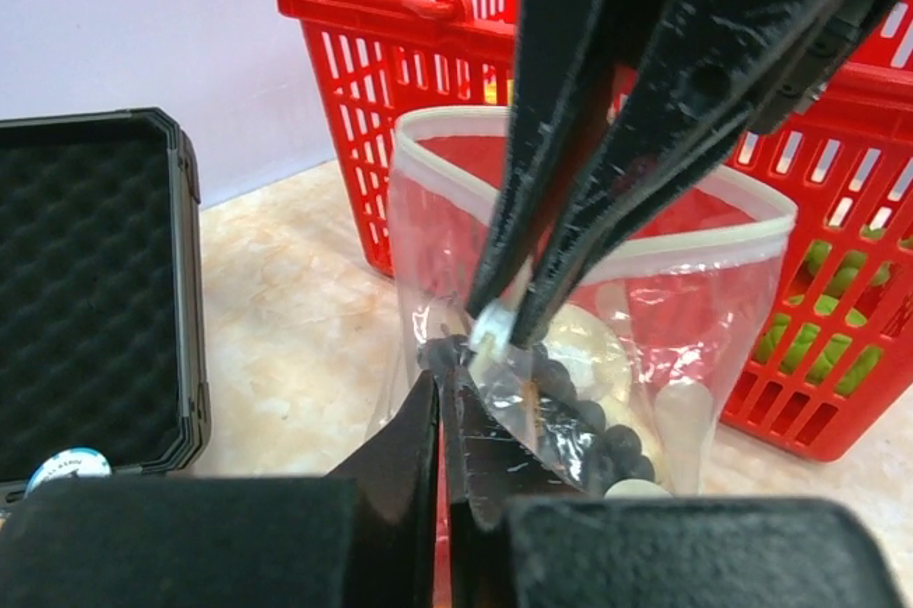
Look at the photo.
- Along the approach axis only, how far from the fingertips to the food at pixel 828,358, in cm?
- Around 11.4 centimetres to go.
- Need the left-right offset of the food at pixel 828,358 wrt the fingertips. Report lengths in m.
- Maybe 0.218 metres to the right.
